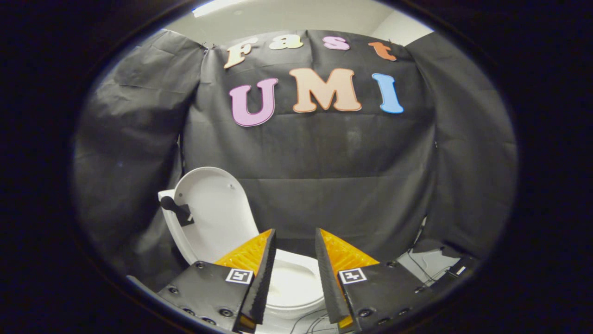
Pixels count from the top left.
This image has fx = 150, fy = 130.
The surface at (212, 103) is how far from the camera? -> About 73.0 cm.
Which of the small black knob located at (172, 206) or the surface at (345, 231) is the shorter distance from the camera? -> The small black knob located at (172, 206).
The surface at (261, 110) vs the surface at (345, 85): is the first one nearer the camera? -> No.
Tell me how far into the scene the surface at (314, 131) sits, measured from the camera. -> About 67.8 cm.
